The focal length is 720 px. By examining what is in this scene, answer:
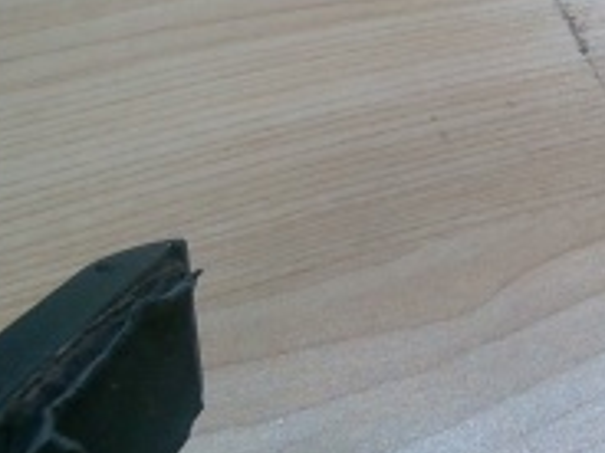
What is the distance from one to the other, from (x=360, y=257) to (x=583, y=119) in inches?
2.49

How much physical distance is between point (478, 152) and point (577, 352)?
0.173 feet

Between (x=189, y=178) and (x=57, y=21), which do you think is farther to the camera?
(x=57, y=21)

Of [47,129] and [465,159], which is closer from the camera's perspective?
[465,159]

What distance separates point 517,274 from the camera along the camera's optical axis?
0.466ft

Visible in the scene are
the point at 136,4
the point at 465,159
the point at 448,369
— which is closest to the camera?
the point at 448,369

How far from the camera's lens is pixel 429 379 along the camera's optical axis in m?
0.134

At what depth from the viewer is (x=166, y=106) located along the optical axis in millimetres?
185

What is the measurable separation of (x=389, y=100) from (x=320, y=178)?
28 millimetres

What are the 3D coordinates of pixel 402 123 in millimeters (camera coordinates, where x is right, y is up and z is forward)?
(24, 25, 169)

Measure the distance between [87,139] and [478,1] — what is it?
0.106 metres

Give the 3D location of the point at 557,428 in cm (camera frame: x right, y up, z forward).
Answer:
(4.6, -3.7, 12.4)

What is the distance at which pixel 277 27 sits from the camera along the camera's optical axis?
194 mm

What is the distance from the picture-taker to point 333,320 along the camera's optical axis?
0.475ft

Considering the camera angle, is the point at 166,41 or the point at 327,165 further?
the point at 166,41

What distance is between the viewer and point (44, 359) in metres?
0.070

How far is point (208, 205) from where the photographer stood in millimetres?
166

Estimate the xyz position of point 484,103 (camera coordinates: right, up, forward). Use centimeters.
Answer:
(4.4, 3.0, 16.8)

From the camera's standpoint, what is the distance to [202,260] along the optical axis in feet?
0.520

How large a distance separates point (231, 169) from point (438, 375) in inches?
2.73

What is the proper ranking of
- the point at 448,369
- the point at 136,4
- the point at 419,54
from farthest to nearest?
the point at 136,4 > the point at 419,54 > the point at 448,369

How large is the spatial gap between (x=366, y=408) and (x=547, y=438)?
0.034m

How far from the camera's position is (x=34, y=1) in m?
0.216
